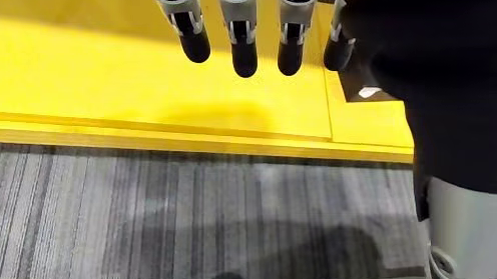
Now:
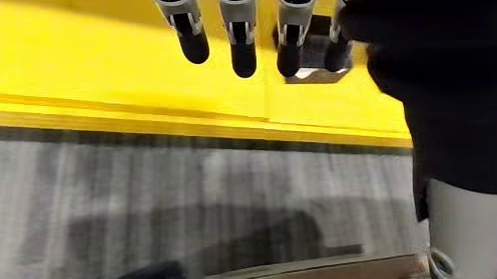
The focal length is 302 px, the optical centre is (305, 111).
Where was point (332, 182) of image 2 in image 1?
[390, 200]
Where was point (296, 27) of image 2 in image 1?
on the gripper
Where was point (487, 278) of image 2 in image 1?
on the gripper
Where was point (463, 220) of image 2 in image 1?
on the gripper
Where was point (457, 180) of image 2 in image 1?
on the gripper
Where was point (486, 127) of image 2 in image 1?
on the gripper
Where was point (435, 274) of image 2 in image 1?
on the gripper
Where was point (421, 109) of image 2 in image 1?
on the gripper
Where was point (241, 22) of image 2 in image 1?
on the gripper
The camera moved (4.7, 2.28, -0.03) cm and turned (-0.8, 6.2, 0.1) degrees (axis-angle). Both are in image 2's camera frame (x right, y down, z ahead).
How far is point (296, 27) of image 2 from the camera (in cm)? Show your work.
Match in image 1: it moves with the camera, so can't triangulate
Depth by eye ≈ 16.5 cm
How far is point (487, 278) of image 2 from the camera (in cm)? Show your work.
Match in image 1: it moves with the camera, so can't triangulate
Depth by eye ≈ 9.5 cm
